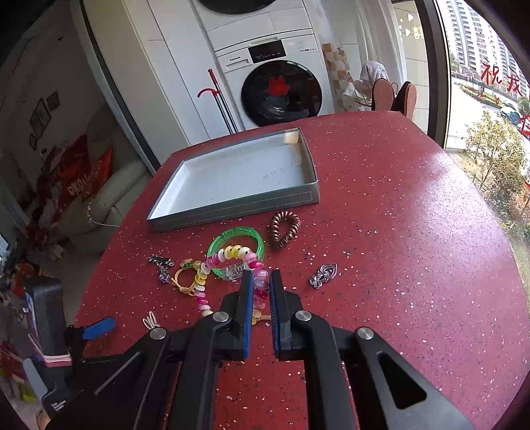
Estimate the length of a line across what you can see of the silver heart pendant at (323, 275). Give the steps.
Actual size ≈ 3.6 cm
Edges: (312, 287), (336, 263)
Size in the image = √((336 - 312)² + (287 - 263)²) = 34 px
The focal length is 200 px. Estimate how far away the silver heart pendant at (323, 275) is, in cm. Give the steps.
Distance from the camera = focal length · actual size / size in the image = 200 · 3.6 / 34 = 21.2 cm
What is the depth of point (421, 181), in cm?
24.3
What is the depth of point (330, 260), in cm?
21.7
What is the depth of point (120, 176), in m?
0.985
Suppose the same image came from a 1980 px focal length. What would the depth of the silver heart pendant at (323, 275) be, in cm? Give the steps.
Distance from the camera = focal length · actual size / size in the image = 1980 · 3.6 / 34 = 209.6 cm
